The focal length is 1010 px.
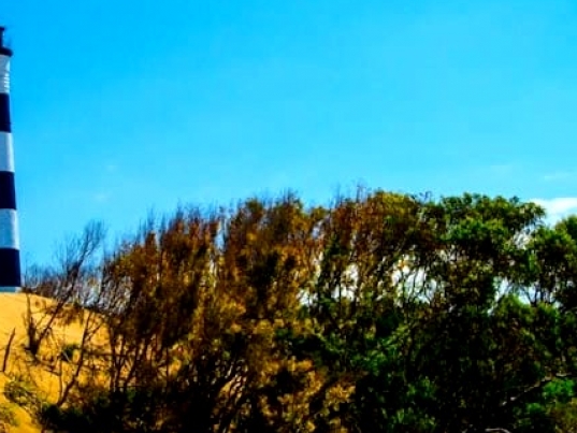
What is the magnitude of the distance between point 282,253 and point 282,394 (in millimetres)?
3659

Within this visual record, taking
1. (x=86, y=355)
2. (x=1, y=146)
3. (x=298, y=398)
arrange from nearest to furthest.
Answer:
(x=298, y=398) < (x=86, y=355) < (x=1, y=146)

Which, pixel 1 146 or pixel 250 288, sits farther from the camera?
pixel 1 146

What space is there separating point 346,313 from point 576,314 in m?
6.46

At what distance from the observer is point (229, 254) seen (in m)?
27.3

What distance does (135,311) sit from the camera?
89.6 ft

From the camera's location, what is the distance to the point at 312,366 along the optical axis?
26397 mm

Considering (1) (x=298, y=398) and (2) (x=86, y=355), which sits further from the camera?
(2) (x=86, y=355)

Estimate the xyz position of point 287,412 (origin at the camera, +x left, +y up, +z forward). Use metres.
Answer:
(0.03, -4.89, 25.54)

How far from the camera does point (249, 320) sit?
1019 inches

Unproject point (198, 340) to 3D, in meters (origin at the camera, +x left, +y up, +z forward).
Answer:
(2.30, -3.15, 25.99)

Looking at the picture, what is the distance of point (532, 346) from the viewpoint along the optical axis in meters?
26.6

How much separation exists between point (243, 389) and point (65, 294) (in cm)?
804

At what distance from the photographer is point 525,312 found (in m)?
26.7

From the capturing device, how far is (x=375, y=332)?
28053 millimetres

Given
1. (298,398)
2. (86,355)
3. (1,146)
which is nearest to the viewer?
(298,398)

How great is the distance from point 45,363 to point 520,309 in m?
14.0

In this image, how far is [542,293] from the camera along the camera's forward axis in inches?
1138

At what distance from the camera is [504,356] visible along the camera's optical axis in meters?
26.8

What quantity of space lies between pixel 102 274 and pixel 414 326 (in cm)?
901

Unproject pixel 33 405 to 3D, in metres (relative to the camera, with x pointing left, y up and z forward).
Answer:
(6.58, -4.88, 26.39)

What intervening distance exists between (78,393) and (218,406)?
377 cm

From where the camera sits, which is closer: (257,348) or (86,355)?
(257,348)
